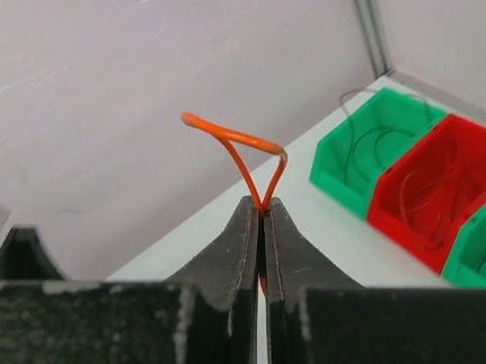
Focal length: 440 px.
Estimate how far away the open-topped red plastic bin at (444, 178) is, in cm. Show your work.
True size ~ 18.1 cm
Edge pixels: (397, 241), (485, 127)
Size in pixels = sqrt((485 - 397)**2 + (241 - 127)**2) = 144 px
Depth = focal length * true size / size in pixels = 440 * 18.1 / 144 = 55.3 cm
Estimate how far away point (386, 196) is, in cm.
56.7
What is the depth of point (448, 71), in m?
0.714
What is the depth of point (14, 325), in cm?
3.2
